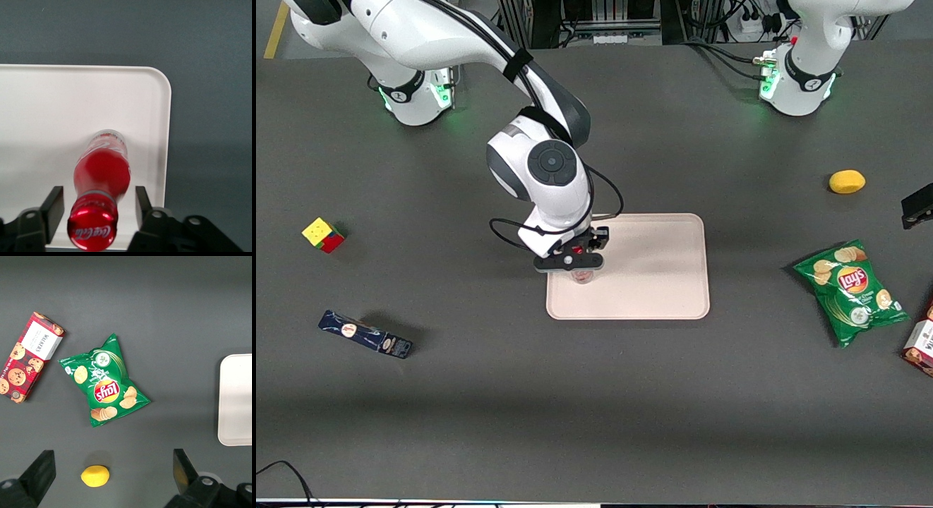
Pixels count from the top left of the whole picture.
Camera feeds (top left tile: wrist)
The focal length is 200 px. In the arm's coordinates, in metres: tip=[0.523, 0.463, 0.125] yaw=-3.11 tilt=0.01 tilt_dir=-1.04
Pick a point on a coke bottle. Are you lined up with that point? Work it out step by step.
Coke bottle: at (102, 173)
Going straight down, the gripper lands at: (96, 195)
Gap right in the image ≈ 0.005 m
Gap up in the image ≈ 0.019 m
Image right, in the arm's axes = (cos(yaw), sin(yaw)) = (cos(-3.11), sin(-3.11)) = (-1.000, -0.032)
Image up, in the arm's axes = (-sin(yaw), cos(yaw)) = (0.032, -1.000)
Move = gap right · image right + gap up · image up = 0.005 · (-1.000, -0.032) + 0.019 · (0.032, -1.000) = (-0.004, -0.019) m
Target = tip + move = (0.523, 0.463) + (-0.004, -0.019) = (0.519, 0.444) m
Distance to move = √((-0.004)² + (-0.019)²) = 0.019 m
Lined up (within 0.02 m)? 0.019 < 0.02, so yes
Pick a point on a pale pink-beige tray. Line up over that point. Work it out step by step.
Pale pink-beige tray: at (2, 131)
Going straight down, the gripper lands at: (96, 195)
Gap right in the image ≈ -0.146 m
Gap up in the image ≈ 0.031 m
Image right, in the arm's axes = (cos(yaw), sin(yaw)) = (cos(-3.11), sin(-3.11)) = (-1.000, -0.032)
Image up, in the arm's axes = (-sin(yaw), cos(yaw)) = (0.032, -1.000)
Move = gap right · image right + gap up · image up = -0.146 · (-1.000, -0.032) + 0.031 · (0.032, -1.000) = (0.147, -0.026) m
Target = tip + move = (0.523, 0.463) + (0.147, -0.026) = (0.670, 0.437) m
Distance to move = √(0.147² + (-0.026)²) = 0.149 m
Lined up before moving (within 0.02 m)? 0.149 ≥ 0.02, so no
